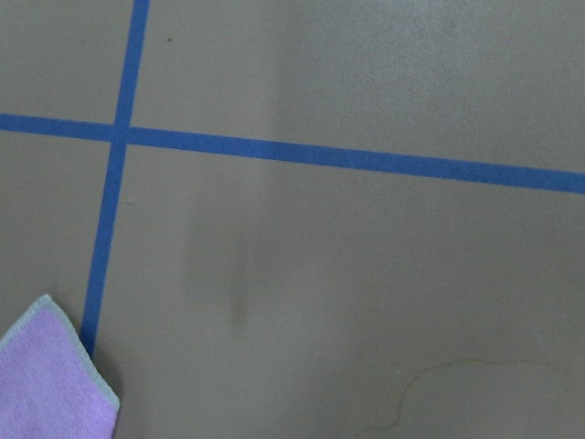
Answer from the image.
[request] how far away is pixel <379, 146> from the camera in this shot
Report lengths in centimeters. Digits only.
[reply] 22.2
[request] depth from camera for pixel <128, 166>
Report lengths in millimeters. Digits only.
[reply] 242
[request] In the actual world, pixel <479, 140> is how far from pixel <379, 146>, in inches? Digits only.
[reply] 2.0
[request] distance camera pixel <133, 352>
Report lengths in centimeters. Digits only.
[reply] 23.5
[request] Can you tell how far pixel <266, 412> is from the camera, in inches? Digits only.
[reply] 8.8
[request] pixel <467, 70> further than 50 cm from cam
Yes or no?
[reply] No
